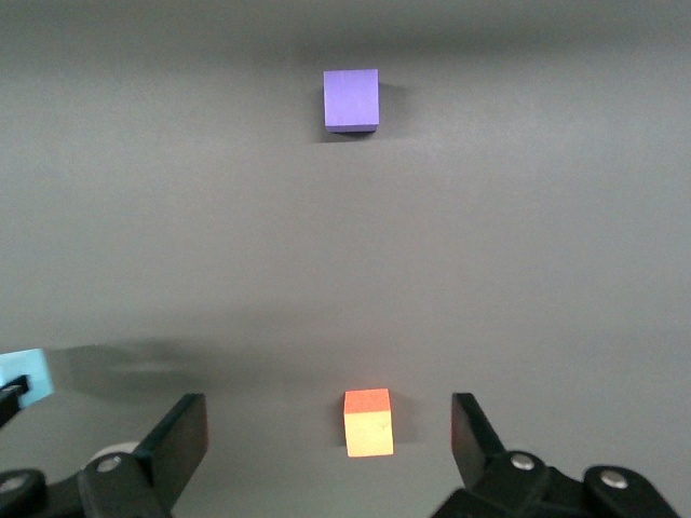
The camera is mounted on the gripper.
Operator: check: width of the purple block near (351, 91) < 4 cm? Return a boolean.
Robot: false
